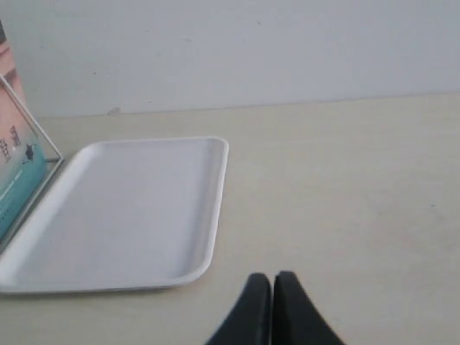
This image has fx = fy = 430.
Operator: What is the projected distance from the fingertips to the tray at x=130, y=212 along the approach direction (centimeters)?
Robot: 31.3cm
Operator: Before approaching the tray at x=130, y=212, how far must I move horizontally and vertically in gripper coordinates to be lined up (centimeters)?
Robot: left by 14.8cm, then down by 10.7cm
